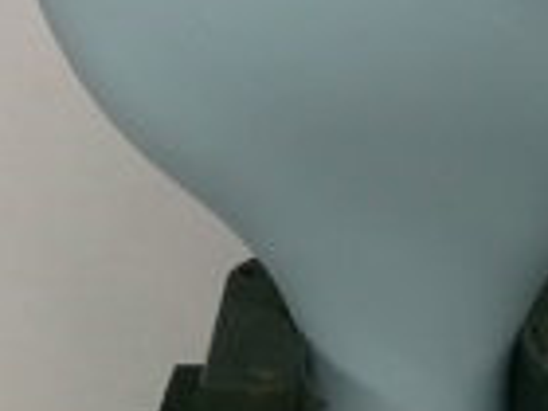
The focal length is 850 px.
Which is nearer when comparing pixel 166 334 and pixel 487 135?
pixel 487 135

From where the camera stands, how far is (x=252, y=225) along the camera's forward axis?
0.08m

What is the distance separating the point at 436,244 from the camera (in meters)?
0.08

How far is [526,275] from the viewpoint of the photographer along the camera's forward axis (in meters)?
0.08

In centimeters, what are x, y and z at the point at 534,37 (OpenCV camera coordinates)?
(2.2, -1.4, 7.1)

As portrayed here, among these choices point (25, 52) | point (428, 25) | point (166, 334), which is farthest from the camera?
point (25, 52)

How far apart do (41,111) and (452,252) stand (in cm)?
16.4

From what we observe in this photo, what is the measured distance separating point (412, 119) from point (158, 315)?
0.14m

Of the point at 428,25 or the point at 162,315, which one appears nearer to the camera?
the point at 428,25

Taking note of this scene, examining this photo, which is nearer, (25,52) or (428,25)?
(428,25)

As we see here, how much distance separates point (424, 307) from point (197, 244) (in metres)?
0.13

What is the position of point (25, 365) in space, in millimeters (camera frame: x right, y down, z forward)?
(-58, 38, 200)

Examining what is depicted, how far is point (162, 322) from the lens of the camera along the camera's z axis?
7.84 inches

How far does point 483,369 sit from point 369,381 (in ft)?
0.04

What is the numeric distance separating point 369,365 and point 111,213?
0.454ft

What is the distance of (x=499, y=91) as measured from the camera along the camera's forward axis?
2.85 inches

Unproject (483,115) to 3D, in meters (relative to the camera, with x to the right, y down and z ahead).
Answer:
(0.018, -0.008, 0.073)

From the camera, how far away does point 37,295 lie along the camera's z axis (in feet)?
0.67

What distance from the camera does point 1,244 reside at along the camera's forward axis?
210 millimetres

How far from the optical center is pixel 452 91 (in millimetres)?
72

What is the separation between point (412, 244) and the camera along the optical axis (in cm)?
7.8

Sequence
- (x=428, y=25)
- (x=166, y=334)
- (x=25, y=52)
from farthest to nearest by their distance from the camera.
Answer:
(x=25, y=52) > (x=166, y=334) > (x=428, y=25)

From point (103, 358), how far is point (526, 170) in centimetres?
14.3
